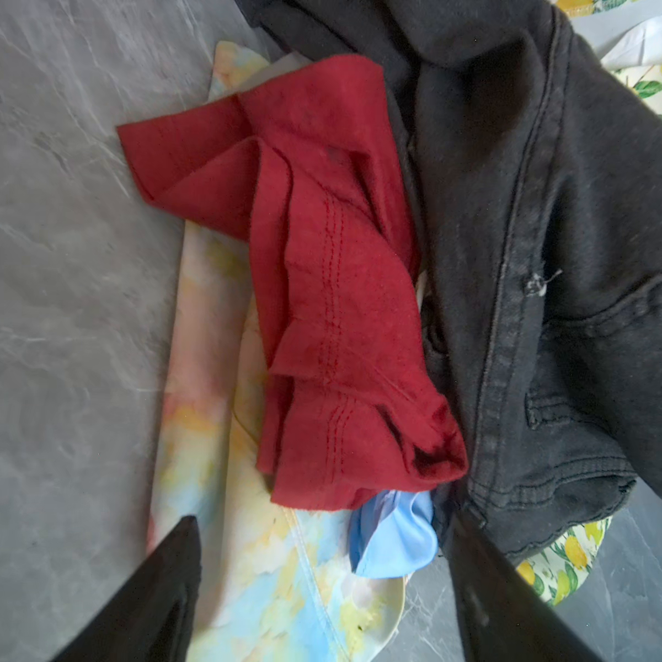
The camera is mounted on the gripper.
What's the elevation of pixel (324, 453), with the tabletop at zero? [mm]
63 millimetres
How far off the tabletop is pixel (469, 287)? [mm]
92 millimetres
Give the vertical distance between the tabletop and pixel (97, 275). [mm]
0 millimetres
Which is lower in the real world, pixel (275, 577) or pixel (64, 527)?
pixel (64, 527)
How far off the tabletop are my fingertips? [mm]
94 millimetres
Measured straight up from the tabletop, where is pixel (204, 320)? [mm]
18 millimetres
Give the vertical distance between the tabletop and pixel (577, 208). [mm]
131 millimetres
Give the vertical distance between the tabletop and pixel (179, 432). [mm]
20 millimetres
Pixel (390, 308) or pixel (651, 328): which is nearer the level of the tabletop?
pixel (390, 308)
